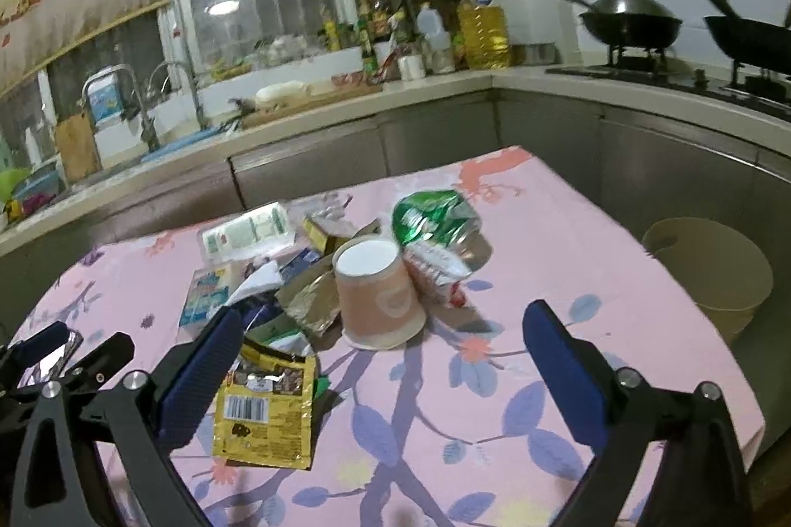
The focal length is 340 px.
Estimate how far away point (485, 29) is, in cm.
102.6
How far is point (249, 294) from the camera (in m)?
0.278
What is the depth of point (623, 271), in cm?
27.6
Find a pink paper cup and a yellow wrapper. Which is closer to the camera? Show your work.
Pink paper cup: at (383, 313), depth ≈ 26.4 cm
Yellow wrapper: at (263, 403), depth ≈ 22.2 cm
Depths: 22.2 < 26.4
Closer to the camera: yellow wrapper
